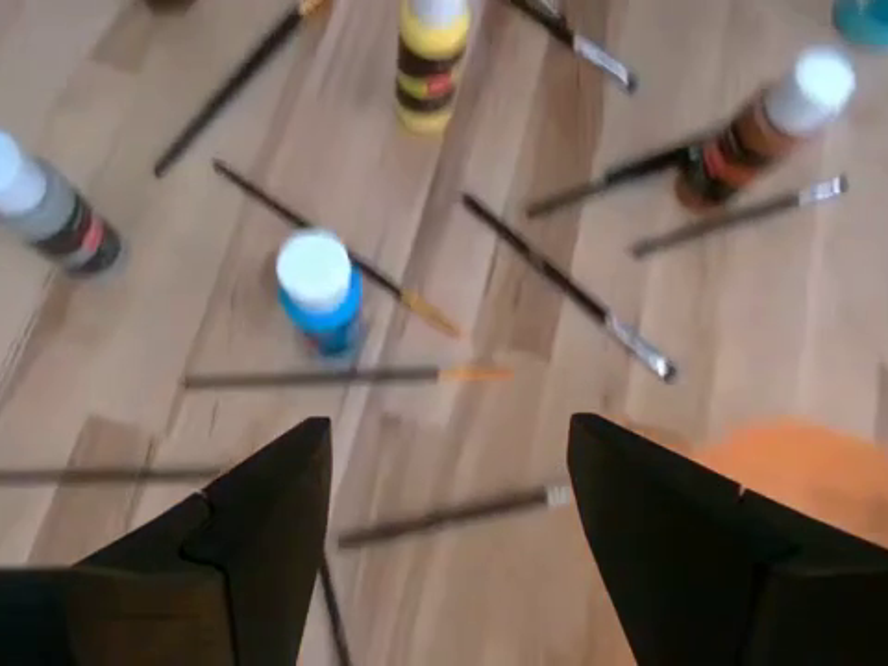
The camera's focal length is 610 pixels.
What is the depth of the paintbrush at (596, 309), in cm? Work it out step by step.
Real size ≈ 15.0 cm
Endpoints: (466, 195), (674, 377)
Size in the image = √((674 − 466)² + (377 − 195)²) = 276 px
Depth = focal length × real size / size in the image = 610 × 15.0 / 276 = 33.2 cm
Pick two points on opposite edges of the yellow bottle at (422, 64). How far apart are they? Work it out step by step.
Real size ≈ 3.2 cm
Endpoints: (397, 63), (460, 67)
Size in the image = √((460 − 397)² + (67 − 63)²) = 63 px
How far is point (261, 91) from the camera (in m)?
0.347
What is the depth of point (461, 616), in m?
0.285
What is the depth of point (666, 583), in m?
0.075
